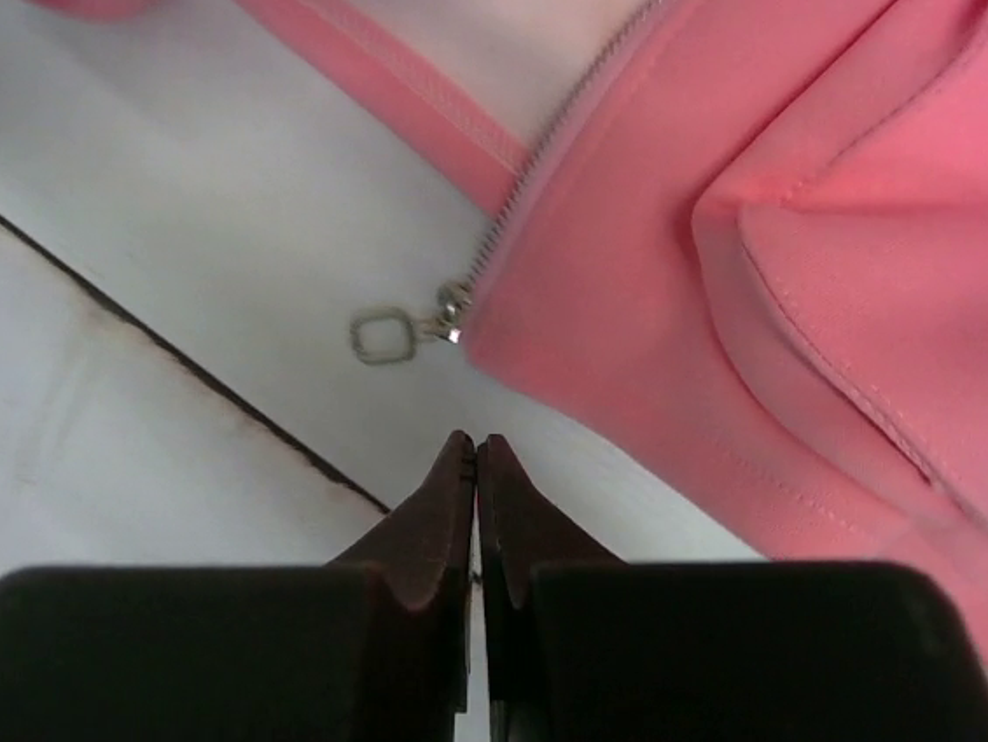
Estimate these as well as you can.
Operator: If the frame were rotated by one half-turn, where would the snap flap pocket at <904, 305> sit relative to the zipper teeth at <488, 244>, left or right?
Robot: left
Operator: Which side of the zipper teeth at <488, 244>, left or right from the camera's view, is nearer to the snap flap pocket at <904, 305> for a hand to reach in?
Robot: right
